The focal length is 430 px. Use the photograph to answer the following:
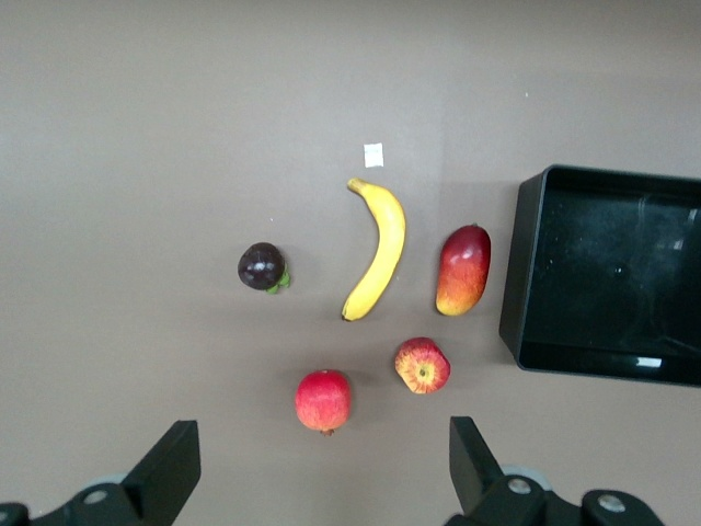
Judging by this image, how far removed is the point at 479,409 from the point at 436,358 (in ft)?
0.448

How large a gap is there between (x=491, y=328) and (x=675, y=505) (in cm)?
38.5

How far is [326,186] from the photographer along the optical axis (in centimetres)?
57.3

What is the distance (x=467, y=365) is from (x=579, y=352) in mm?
153

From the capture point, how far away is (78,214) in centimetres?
58.6

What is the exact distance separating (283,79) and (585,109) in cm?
39.7

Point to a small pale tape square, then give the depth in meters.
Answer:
(372, 155), 0.565 meters

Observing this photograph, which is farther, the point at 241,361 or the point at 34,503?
the point at 34,503

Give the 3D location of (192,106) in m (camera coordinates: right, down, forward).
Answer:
(-0.216, -0.214, 0.563)

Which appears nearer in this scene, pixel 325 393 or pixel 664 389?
pixel 325 393

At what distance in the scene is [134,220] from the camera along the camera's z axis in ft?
1.920

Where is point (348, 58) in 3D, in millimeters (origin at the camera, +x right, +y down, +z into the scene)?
(-7, -272, 549)

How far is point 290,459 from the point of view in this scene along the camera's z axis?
24.70 inches

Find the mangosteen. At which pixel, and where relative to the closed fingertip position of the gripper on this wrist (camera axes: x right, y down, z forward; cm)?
[263,266], offset (-10.3, -6.3, 36.9)

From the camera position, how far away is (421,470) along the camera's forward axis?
24.55 inches

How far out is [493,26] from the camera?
1.770 ft

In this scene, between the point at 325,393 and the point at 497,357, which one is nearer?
the point at 325,393

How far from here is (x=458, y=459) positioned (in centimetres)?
13.8

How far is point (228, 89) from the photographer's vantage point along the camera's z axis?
0.559 metres
